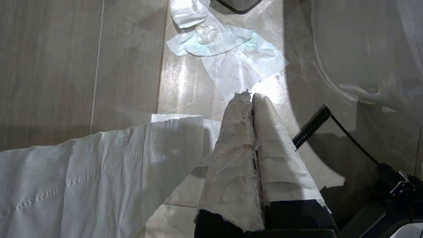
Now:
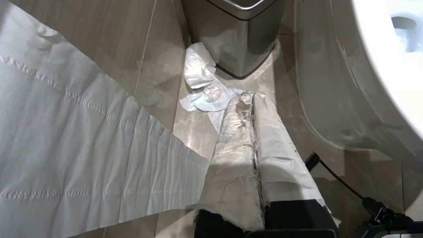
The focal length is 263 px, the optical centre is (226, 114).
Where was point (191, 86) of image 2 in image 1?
[180, 25]
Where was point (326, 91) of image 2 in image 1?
[352, 37]
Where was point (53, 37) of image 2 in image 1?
out of view
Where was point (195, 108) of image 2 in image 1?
[186, 52]
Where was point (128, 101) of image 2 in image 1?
[32, 159]
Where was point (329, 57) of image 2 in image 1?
out of view
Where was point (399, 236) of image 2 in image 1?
[422, 225]
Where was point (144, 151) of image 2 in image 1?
[96, 194]
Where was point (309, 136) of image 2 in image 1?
[321, 87]
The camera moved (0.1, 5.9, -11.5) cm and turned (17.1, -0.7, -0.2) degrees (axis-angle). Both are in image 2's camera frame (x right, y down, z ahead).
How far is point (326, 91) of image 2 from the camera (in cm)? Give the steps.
In image 1: (352, 37)
Lens distortion: small
Corrected for the turn = (352, 37) rotated by (-17.1, 0.7, 0.2) degrees = (351, 118)
Shift in y = 118 − 91 = 27 px
Pixels from centre = 118 − 114 = 4 px
Depth = (focal length × move down − pixels from centre × move ahead) / shift = (263 × 5.9 − 4 × (-11.5)) / 27 = (1551.7 − (-46)) / 27 = 1597.7 / 27 = 59.2 cm
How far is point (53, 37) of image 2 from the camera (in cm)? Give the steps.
In image 1: out of view, so can't triangulate
Depth ≈ 12.4 cm
